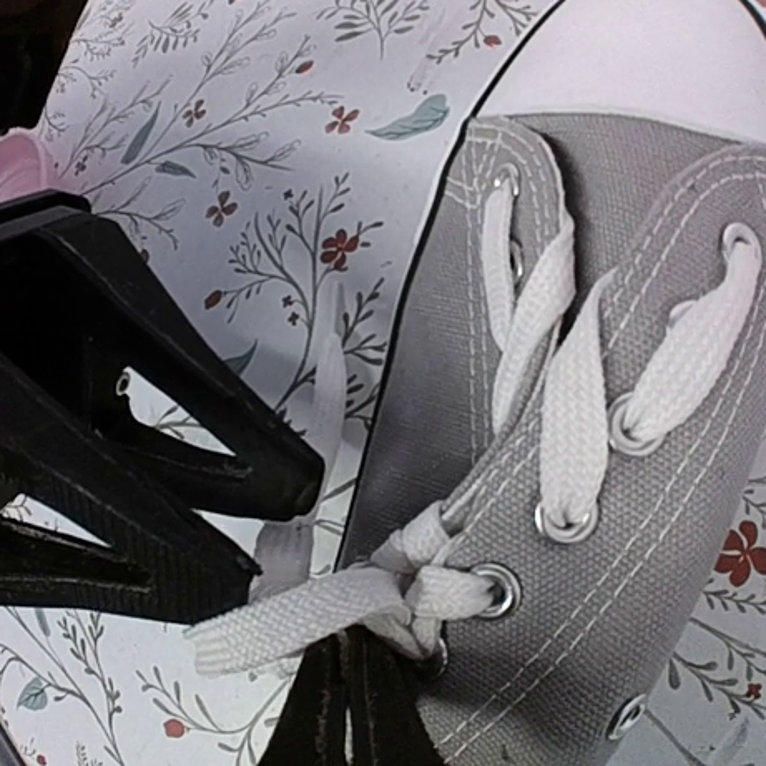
In the photo, the grey sneaker located at [672, 301] is found to the right of the gripper.
The approach depth from the fingertips to the grey sneaker located at [672, 301] is about 0.6cm.
